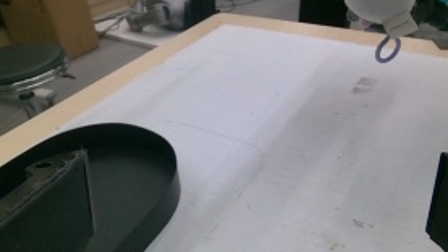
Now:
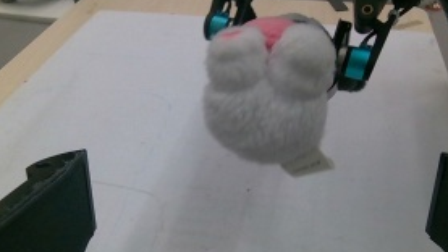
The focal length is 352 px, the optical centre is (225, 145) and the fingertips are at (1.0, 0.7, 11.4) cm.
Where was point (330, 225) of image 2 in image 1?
[412, 193]
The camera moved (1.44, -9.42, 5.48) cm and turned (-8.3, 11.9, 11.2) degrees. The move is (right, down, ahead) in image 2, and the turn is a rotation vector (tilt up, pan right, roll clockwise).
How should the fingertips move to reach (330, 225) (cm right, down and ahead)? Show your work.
Same point in image 1: (412, 193)
Lens distortion: small
With the camera's turn undone = (412, 193) rotated by (8.3, -11.9, -11.2) degrees = (327, 113)
Shift in y = 113 - 225 = -112 px
Pixels from centre = 113 - 145 = -32 px
Depth = (focal length * move down - pixels from centre * move ahead) / shift = (352 * (-9.42) - (-32) * 5.48) / (-112) = (-3315.84 - (-175.36)) / (-112) = -3140.48 / (-112) = 28.0 cm
Right of the camera = (x - centre x) * depth / focal length = (330 - 225) * 28.0 / 352 = 8.4 cm
Down from the camera = (y - centre y) * depth / focal length = (225 - 145) * 28.0 / 352 = 6.4 cm
Offset = (right, down, depth) - fingertips = (8.4, 6.4, 28.0) - (1.0, 0.7, 11.4) = (7.4, 5.7, 16.6) cm
If I closed now, would that point be between the fingertips? no
